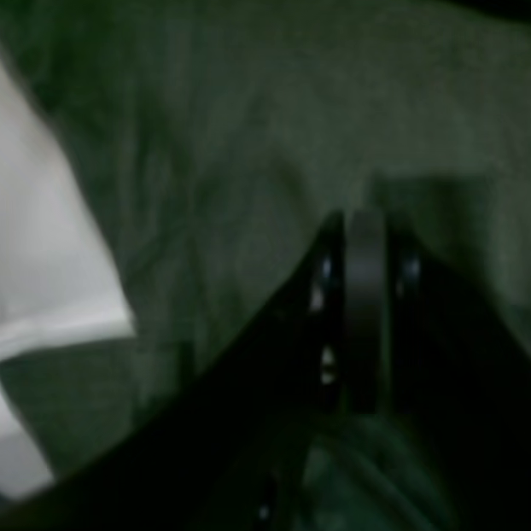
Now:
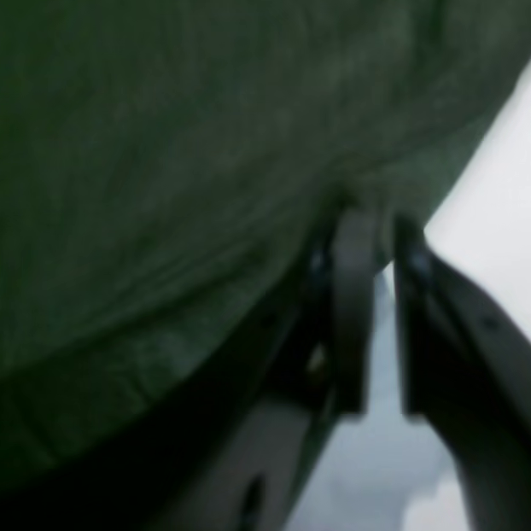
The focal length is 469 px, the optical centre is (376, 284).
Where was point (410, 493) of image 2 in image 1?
out of view
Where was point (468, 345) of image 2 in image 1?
on the gripper
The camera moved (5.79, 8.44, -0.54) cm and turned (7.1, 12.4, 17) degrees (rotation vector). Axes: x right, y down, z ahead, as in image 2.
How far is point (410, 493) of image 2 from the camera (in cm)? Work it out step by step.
In image 1: out of view, so can't triangulate
Depth ≈ 21.0 cm
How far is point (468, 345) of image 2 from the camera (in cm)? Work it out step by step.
In image 1: it moves with the camera, so can't triangulate
Depth ≈ 7.4 cm
